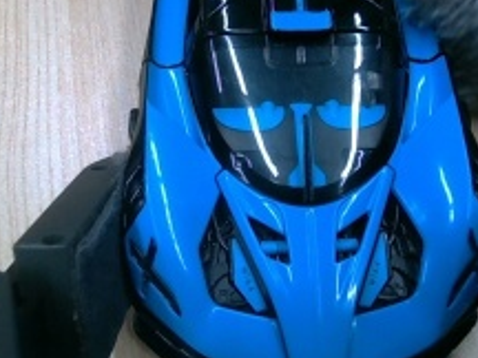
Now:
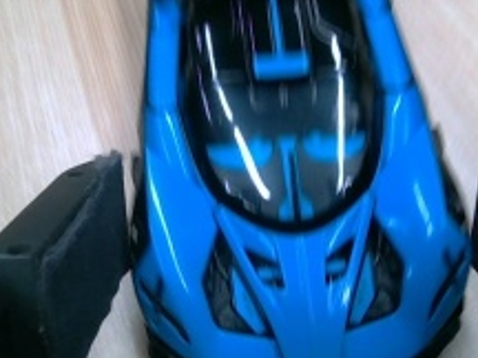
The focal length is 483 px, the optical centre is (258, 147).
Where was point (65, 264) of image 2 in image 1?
on the gripper
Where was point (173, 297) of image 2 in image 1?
moved
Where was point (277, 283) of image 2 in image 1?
moved
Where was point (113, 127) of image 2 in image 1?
hidden
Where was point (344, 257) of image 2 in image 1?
moved
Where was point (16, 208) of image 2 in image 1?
hidden
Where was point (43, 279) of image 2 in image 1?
on the gripper
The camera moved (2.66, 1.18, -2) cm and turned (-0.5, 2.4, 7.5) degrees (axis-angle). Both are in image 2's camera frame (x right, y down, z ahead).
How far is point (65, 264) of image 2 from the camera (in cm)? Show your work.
Match in image 1: it moves with the camera, so can't triangulate
Depth by eye ≈ 6.5 cm
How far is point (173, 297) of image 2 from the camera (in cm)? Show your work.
Match in image 1: it moved, so can't triangulate
Depth by eye ≈ 7.9 cm
